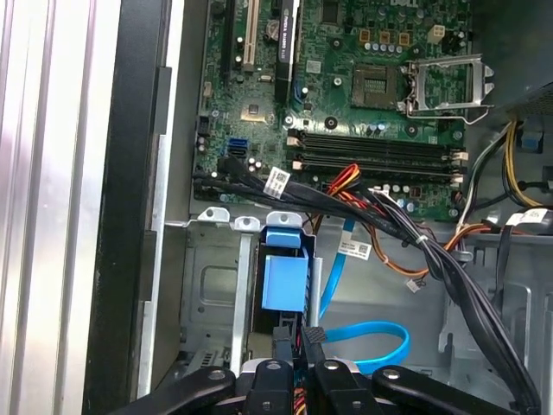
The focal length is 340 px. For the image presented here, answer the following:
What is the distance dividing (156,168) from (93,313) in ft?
0.23

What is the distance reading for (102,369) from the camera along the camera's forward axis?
14.8 cm

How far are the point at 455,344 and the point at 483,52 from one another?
10.09 inches

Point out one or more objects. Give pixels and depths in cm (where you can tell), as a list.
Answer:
- disk (284, 280): 16.8 cm
- light-blue cable (378, 327)

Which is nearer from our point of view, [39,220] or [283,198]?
[283,198]

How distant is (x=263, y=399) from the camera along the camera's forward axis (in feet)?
0.30

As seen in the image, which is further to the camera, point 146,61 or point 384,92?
point 384,92

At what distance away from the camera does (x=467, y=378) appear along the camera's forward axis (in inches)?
11.40

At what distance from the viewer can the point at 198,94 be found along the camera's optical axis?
0.31 meters

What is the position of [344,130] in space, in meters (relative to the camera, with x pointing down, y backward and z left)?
(-0.074, -0.315, -0.064)

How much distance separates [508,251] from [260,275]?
0.18m

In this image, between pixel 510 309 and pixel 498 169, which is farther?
pixel 498 169

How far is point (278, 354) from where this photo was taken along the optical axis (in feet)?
0.43

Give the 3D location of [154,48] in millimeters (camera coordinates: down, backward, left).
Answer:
(-73, -153, 54)

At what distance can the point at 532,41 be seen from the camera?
0.824 feet

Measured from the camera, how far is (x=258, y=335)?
171mm

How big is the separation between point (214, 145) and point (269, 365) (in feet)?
0.75

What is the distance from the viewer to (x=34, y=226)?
1.055 ft
